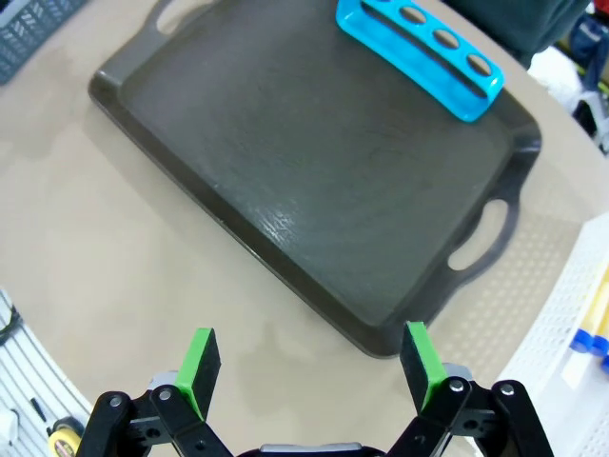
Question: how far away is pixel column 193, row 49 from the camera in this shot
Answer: Approximately 311 mm.

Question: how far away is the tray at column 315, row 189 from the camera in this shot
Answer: Approximately 292 mm.

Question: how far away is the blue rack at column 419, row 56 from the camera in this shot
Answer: Approximately 283 mm.

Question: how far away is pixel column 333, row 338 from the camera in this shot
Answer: Approximately 278 mm.

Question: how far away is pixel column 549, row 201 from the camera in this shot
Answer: Approximately 305 mm.

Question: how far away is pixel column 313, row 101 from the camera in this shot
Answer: Approximately 305 mm.

